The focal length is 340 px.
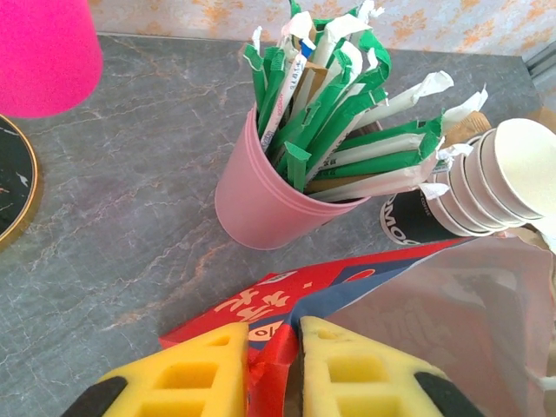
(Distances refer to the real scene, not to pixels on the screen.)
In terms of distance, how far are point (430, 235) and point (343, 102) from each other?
0.748 ft

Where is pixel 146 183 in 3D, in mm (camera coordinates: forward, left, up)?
(349, 130, 26)

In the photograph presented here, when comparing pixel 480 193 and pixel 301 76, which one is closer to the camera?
pixel 301 76

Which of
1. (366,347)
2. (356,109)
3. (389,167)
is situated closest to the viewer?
(366,347)

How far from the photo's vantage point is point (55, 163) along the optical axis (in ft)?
1.071

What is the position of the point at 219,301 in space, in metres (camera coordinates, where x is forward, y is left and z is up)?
(0.338, 0.054, -0.091)

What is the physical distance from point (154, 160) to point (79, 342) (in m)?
0.184

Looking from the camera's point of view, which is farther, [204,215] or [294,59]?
[204,215]

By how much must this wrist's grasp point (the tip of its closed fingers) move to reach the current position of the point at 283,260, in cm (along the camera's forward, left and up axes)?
(27.8, -1.0, -2.0)

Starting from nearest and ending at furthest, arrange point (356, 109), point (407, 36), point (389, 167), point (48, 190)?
1. point (356, 109)
2. point (389, 167)
3. point (48, 190)
4. point (407, 36)

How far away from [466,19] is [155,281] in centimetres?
57.5

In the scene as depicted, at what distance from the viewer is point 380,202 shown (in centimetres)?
43.4

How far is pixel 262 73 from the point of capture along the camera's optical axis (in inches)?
7.20

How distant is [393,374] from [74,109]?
388 millimetres

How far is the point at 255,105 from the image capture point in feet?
0.763

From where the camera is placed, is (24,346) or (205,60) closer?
(24,346)

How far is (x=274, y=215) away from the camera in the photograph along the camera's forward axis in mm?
265

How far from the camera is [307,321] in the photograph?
8.6 cm

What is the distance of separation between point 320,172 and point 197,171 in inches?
6.11

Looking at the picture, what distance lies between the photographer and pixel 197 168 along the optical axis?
371 millimetres

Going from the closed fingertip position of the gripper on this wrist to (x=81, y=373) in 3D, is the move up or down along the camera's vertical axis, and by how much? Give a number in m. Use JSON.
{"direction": "down", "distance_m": 0.104}

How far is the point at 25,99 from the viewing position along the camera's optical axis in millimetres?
185

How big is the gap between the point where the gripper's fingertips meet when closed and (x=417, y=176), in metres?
0.139

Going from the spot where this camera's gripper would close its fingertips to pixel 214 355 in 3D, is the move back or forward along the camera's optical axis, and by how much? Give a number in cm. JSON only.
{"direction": "back", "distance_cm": 2.3}

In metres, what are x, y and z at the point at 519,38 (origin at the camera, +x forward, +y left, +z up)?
(0.591, -0.430, 0.298)

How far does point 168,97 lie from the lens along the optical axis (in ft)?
1.261

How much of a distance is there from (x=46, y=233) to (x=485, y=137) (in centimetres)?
39.4
